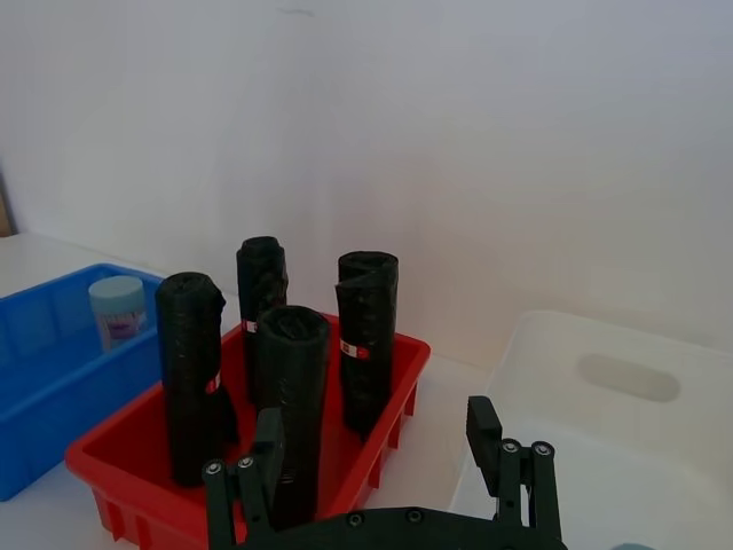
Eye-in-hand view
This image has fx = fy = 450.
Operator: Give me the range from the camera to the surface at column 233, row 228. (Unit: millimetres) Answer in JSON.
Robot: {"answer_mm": 595}
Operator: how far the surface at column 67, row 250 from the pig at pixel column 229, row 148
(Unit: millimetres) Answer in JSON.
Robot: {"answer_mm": null}
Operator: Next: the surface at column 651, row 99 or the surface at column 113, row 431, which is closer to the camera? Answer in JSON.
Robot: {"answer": "surface at column 113, row 431"}
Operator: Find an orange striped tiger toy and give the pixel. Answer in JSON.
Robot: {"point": null}
